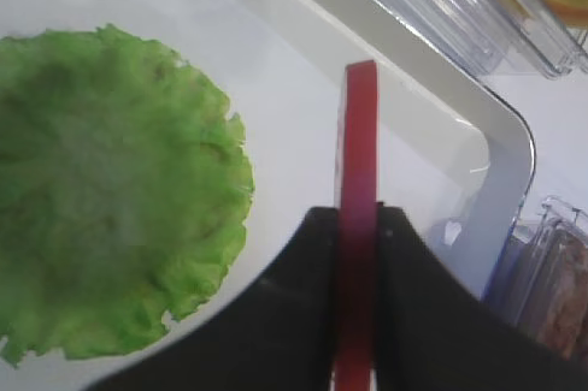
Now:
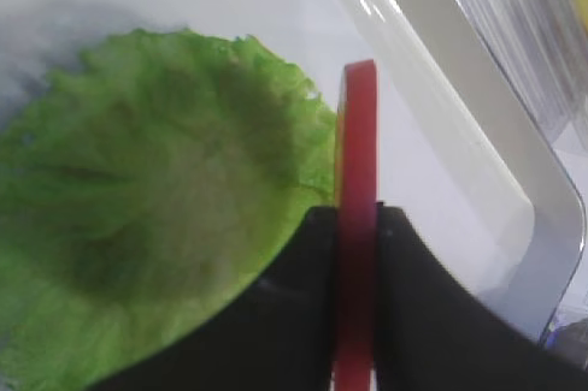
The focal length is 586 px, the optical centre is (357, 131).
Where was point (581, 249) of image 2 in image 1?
[532, 171]
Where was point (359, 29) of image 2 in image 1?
[246, 4]
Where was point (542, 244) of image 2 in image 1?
[498, 170]
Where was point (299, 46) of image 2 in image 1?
[187, 29]
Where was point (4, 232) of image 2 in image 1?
out of view
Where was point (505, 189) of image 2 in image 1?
[446, 124]
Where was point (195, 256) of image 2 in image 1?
[98, 212]
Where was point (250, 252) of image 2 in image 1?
[153, 204]
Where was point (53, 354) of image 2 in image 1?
out of view
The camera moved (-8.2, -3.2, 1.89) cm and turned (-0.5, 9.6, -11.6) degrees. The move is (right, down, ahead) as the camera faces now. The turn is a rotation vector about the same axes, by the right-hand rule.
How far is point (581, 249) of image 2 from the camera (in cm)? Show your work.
In image 1: (532, 171)
Lens distortion: small
Without the rotation = (532, 171) rotated by (0.5, -9.6, 11.6) degrees = (419, 188)
Parallax in x = 419 - 581 = -162 px
Pixels from centre = 419 - 357 = 62 px
Depth = (focal length * move right - pixels from centre * move ahead) / parallax = (586 * (-8.2) - 62 * 1.89) / (-162) = (-4805.2 - 117.18) / (-162) = -4922.38 / (-162) = 30.4 cm
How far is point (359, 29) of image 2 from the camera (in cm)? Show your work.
In image 1: (246, 4)
Lens distortion: small
Without the rotation = (246, 4) rotated by (0.5, -9.6, 11.6) degrees = (171, -38)
Parallax in x = 171 - 359 = -188 px
Pixels from centre = 171 - 357 = -186 px
Depth = (focal length * move right - pixels from centre * move ahead) / parallax = (586 * (-8.2) - (-186) * 1.89) / (-188) = (-4805.2 - (-351.54)) / (-188) = -4453.66 / (-188) = 23.7 cm
